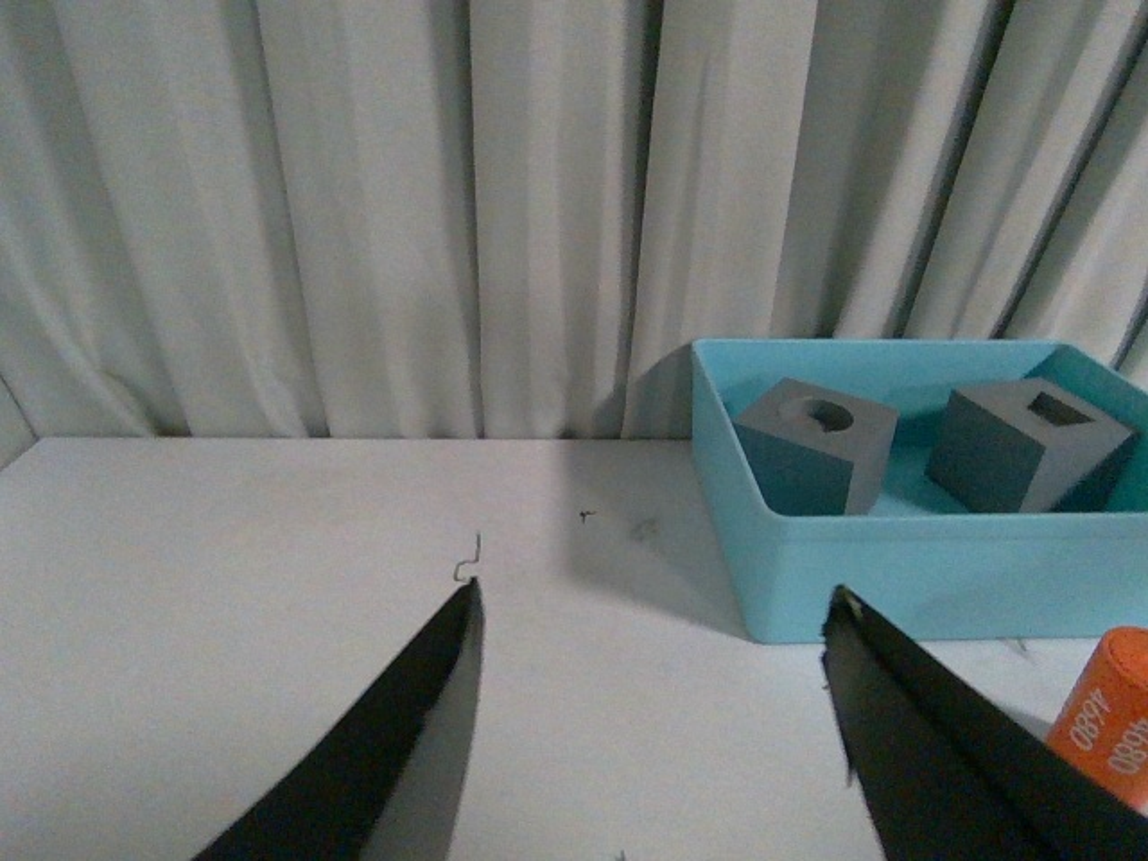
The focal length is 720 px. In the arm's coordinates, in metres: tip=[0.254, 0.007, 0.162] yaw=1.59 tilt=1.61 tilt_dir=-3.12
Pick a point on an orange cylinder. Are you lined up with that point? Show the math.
Orange cylinder: pixel (1098, 734)
Spot straight below the gripper: below the image
Gap right in the image ≈ 0.246 m
Gap up in the image ≈ 0.151 m
Image right, in the arm's axes = (cos(yaw), sin(yaw)) = (cos(1.59), sin(1.59)) = (-0.019, 1.000)
Image up, in the arm's axes = (-sin(yaw), cos(yaw)) = (-1.000, -0.019)
Move = gap right · image right + gap up · image up = 0.246 · (-0.019, 1.000) + 0.151 · (-1.000, -0.019) = (-0.156, 0.243) m
New position = tip + move = (0.254, 0.007) + (-0.156, 0.243) = (0.098, 0.250) m
Length of the move = √((-0.156)² + 0.243²) = 0.289 m
Lined up (within 0.02 m)? 0.289 ≥ 0.02, so no
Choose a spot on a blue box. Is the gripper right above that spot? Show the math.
Blue box: pixel (951, 573)
Spot straight below the gripper: below the image
Gap right in the image ≈ 0.212 m
Gap up in the image ≈ 0.239 m
Image right, in the arm's axes = (cos(yaw), sin(yaw)) = (cos(1.59), sin(1.59)) = (-0.019, 1.000)
Image up, in the arm's axes = (-sin(yaw), cos(yaw)) = (-1.000, -0.019)
Move = gap right · image right + gap up · image up = 0.212 · (-0.019, 1.000) + 0.239 · (-1.000, -0.019) = (-0.243, 0.207) m
New position = tip + move = (0.254, 0.007) + (-0.243, 0.207) = (0.011, 0.214) m
Length of the move = √((-0.243)² + 0.207²) = 0.319 m
Lined up (within 0.02 m)? 0.319 ≥ 0.02, so no
